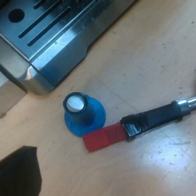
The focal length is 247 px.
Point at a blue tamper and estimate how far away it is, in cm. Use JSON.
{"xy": [83, 112], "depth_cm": 24.8}
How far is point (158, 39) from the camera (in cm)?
33.9
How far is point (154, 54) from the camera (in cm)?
33.3
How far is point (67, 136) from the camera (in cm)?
30.7
